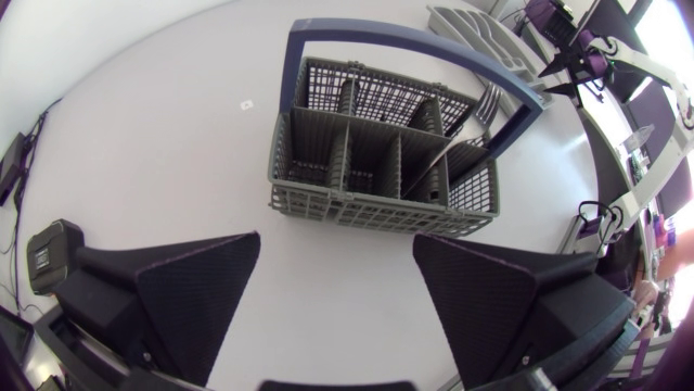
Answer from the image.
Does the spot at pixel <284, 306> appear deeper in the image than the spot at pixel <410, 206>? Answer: Yes
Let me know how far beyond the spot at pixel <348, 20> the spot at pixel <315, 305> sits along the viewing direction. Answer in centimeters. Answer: 12.5 cm
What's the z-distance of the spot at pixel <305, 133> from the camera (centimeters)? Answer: 25.2 cm
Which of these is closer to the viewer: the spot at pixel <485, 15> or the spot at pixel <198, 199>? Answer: The spot at pixel <198, 199>
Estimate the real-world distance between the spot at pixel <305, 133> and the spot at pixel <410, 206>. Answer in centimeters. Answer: 13.0 cm
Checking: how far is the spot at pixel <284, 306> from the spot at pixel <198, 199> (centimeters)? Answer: 17.4 cm
